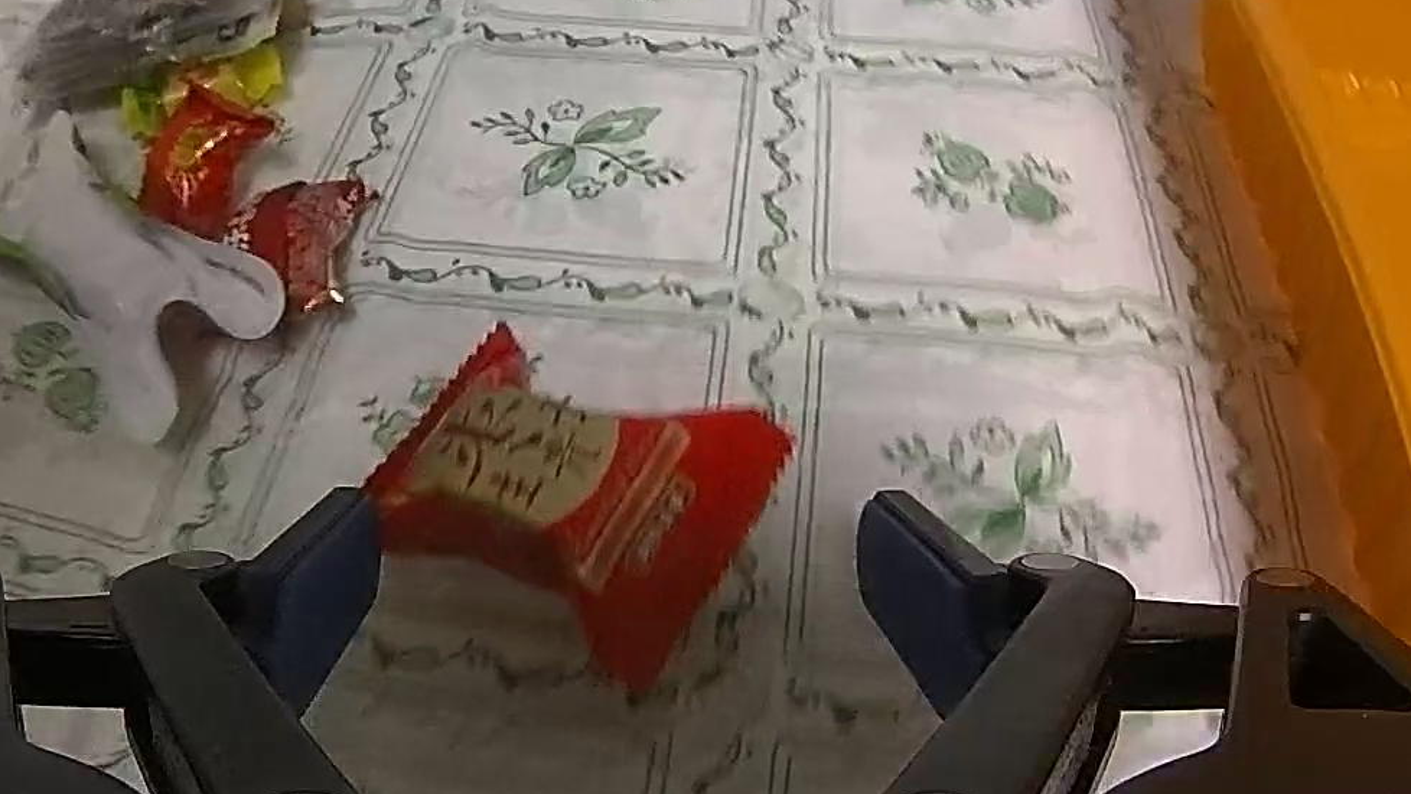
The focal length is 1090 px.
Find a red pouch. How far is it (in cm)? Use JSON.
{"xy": [625, 513], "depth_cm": 15.9}
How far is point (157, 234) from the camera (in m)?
0.215
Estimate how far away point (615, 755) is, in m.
0.160
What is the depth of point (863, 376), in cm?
21.0
